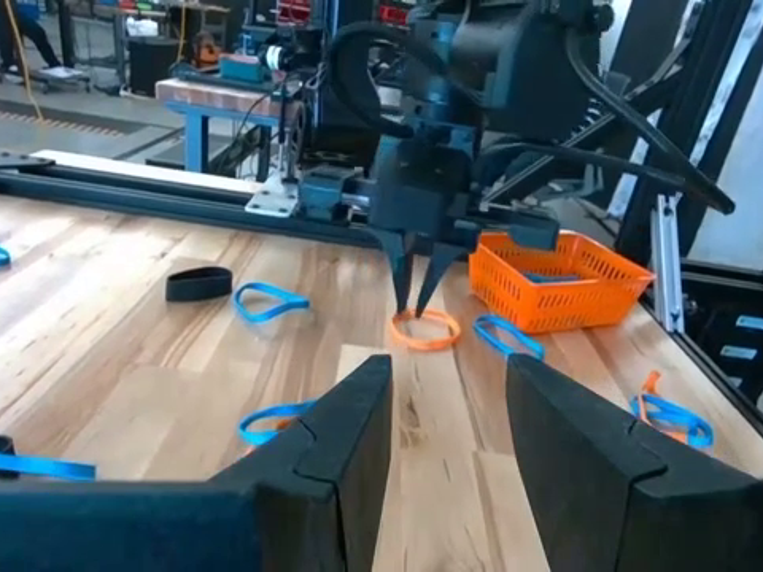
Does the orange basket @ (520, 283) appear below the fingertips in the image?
No.

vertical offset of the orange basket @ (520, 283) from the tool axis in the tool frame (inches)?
You'd move 3.4 in down.

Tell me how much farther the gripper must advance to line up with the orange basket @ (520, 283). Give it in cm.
Estimated 31.4 cm.

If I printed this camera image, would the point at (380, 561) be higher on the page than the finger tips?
No.

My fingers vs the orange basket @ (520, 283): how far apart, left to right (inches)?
Best guess: 3.3 in right.

